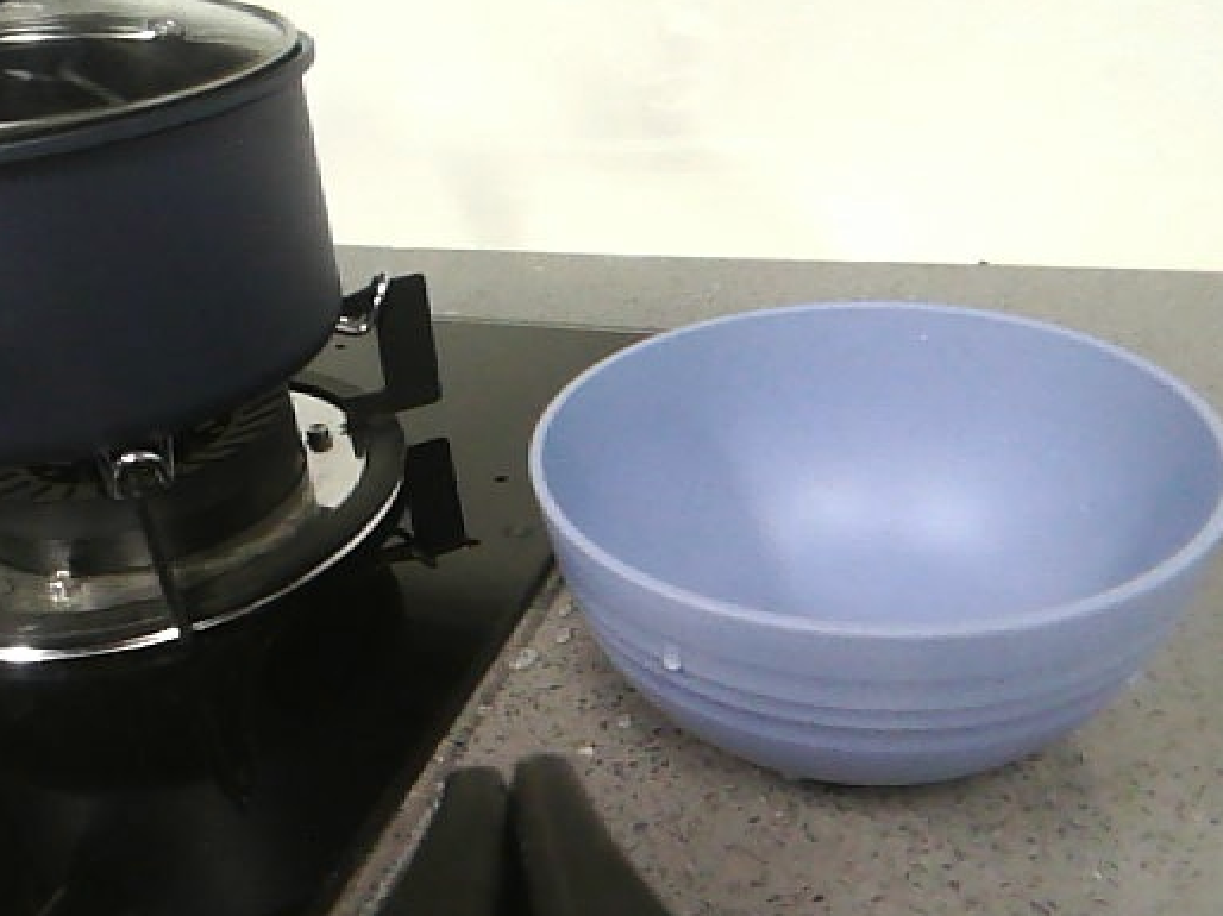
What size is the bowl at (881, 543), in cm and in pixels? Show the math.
Physical size ≈ 12.1 cm
Opposite edges: (553, 542), (1217, 542)
Size in pixels = 1217 - 553 = 664 px
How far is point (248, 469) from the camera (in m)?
0.362
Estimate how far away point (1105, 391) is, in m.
0.281
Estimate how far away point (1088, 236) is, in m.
0.508
